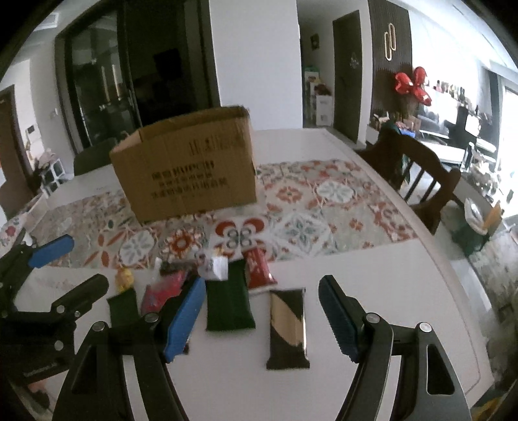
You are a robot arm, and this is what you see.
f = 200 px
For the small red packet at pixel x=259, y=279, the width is 1.1 in.
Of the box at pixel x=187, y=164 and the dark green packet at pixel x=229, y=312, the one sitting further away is the box.
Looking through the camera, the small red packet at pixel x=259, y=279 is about 8.6 in away.
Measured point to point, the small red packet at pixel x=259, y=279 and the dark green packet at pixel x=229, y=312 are 2.0 in apart.
